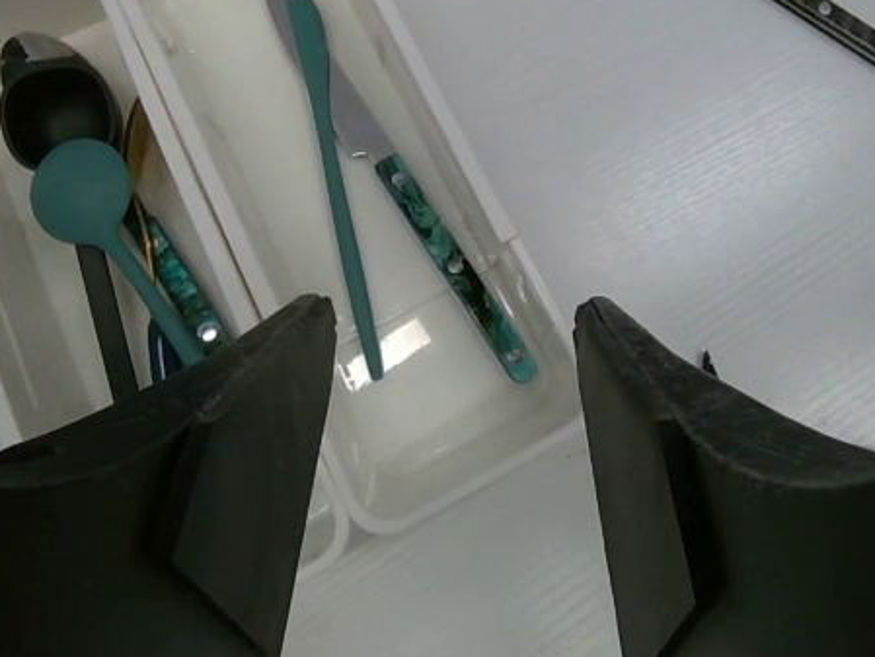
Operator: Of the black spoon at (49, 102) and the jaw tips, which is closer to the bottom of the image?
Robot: The jaw tips are nearer the bottom of the image than the black spoon at (49, 102).
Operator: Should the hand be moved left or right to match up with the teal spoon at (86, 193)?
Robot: I'd say left.
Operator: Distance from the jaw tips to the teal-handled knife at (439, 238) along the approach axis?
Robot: About 12.0 cm.
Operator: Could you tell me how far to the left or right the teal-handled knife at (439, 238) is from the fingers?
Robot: Approximately 1.2 cm to the left.
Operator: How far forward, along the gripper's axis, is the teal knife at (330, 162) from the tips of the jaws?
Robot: Looks like 15.2 cm.
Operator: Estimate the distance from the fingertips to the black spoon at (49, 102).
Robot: About 25.6 cm from the black spoon at (49, 102).
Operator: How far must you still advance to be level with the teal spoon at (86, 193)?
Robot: About 11.6 cm, forward only.
